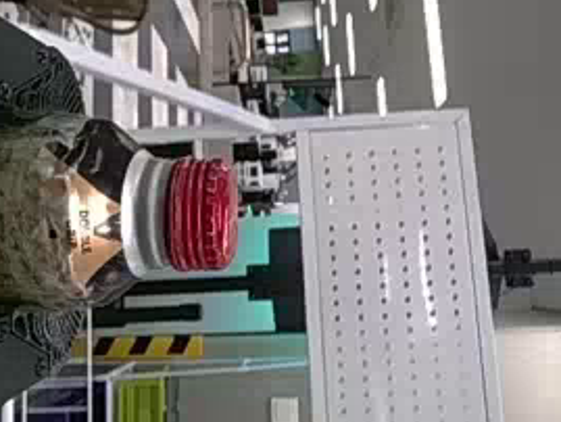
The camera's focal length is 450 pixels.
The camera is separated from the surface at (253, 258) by 2.31 m.
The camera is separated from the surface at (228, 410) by 2.02 m.
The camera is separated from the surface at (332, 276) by 0.49 m.
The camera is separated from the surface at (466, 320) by 0.49 m.
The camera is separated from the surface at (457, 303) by 0.49 m.
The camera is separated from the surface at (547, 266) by 1.35 m.
